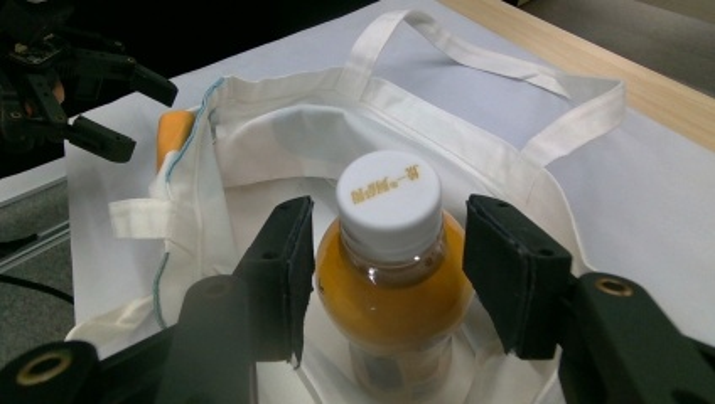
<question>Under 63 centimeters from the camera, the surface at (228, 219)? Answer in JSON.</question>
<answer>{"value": true}</answer>
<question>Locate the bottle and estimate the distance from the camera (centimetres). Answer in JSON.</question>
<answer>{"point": [392, 278], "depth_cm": 9}</answer>
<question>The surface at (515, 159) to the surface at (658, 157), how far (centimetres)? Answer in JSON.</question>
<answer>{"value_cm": 16}</answer>
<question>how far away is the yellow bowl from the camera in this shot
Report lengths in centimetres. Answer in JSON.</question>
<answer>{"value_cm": null}</answer>
